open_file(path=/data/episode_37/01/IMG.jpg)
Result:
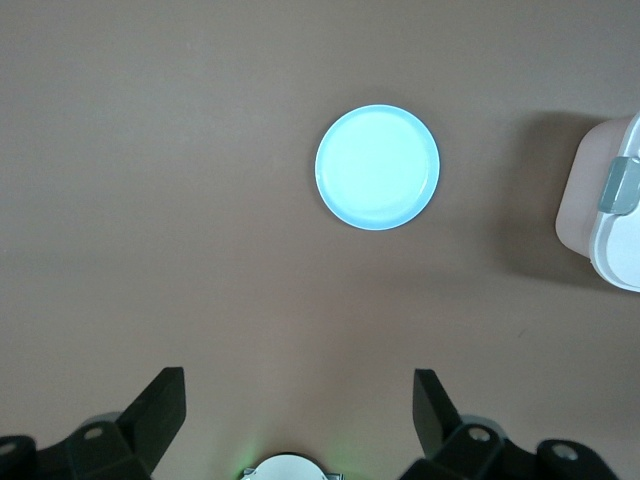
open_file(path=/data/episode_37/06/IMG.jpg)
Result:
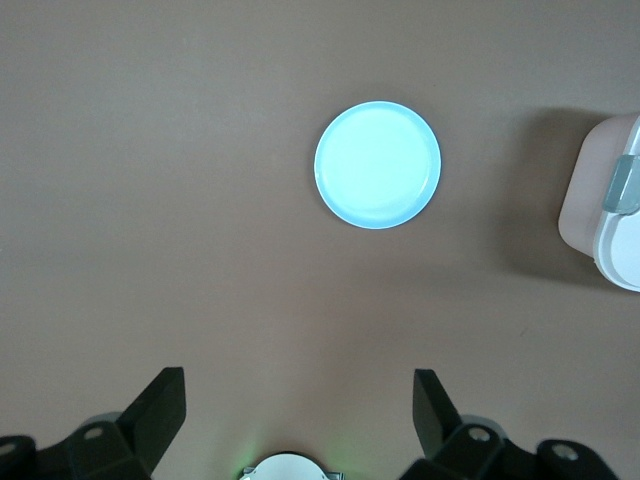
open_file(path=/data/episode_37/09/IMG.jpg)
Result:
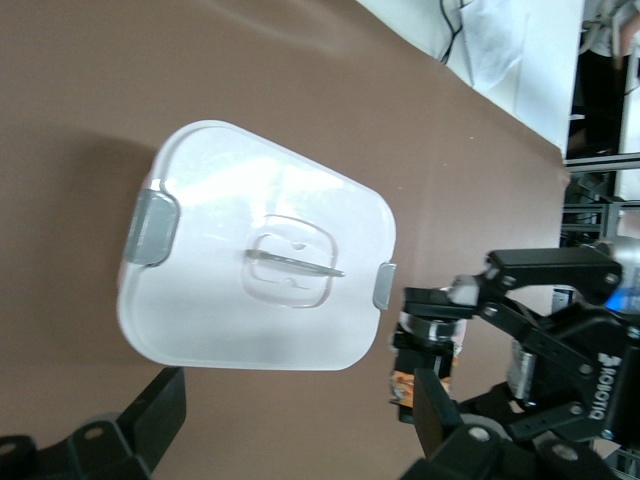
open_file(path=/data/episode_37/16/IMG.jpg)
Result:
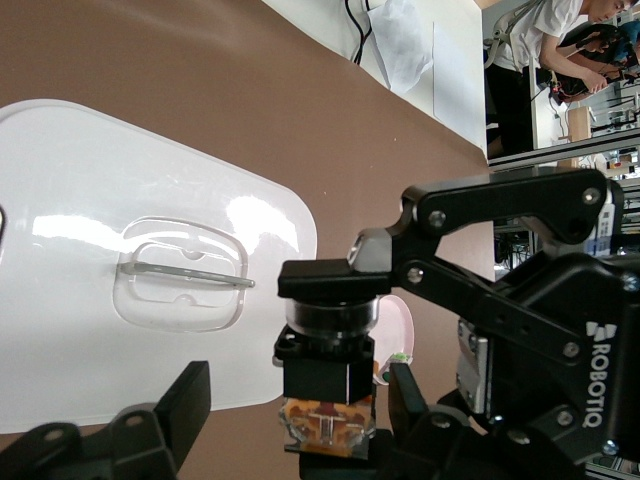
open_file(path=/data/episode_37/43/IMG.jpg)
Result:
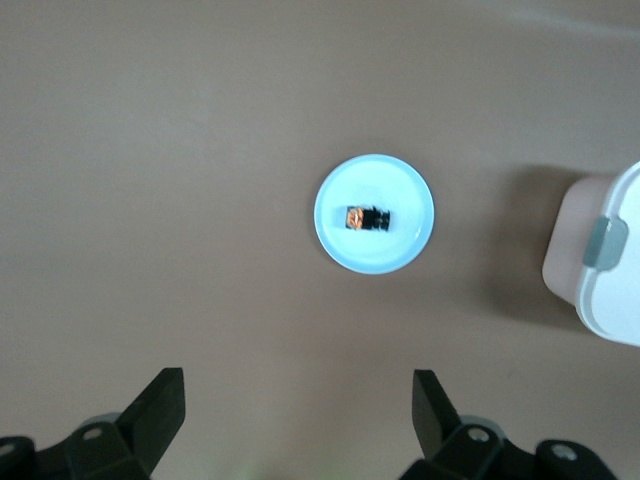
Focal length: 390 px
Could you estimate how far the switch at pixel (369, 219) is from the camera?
Approximately 58.7 centimetres.
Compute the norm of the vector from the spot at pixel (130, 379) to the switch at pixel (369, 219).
Approximately 49.6 centimetres.
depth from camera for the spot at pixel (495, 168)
Approximately 60.5 centimetres.
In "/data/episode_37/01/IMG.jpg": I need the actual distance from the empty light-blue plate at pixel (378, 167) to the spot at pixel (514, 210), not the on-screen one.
Approximately 22.3 centimetres.
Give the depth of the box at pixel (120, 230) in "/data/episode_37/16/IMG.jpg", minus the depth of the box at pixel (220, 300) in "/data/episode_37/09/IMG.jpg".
-7.7 centimetres.
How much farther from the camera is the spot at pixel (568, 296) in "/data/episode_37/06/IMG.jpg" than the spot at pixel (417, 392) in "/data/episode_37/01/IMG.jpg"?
47.3 centimetres.
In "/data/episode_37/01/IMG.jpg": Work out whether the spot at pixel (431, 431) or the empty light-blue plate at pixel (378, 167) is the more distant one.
The empty light-blue plate at pixel (378, 167).
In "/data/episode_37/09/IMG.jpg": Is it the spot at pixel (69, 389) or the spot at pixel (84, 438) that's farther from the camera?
The spot at pixel (69, 389).
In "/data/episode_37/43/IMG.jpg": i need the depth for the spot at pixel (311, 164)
Approximately 60.7 centimetres.
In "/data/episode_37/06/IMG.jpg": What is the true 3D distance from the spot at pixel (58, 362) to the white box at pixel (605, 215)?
Approximately 86.9 centimetres.
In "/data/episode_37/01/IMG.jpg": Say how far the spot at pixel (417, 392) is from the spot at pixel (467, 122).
Approximately 52.4 centimetres.
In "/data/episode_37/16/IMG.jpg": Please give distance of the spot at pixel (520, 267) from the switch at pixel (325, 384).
Approximately 7.9 centimetres.
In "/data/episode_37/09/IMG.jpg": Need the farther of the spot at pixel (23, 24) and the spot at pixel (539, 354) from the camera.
The spot at pixel (23, 24).
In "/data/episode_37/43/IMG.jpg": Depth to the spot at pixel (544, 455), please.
Approximately 9.5 centimetres.
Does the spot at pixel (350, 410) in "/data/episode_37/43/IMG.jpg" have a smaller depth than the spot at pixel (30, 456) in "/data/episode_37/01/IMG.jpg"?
Nope.
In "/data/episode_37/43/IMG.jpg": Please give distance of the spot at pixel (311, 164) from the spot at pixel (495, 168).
Approximately 28.9 centimetres.
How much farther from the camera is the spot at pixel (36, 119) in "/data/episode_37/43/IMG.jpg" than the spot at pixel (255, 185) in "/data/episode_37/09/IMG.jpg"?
20.4 centimetres.
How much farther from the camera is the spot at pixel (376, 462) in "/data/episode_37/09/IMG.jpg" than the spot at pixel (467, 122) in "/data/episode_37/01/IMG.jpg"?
19.5 centimetres.
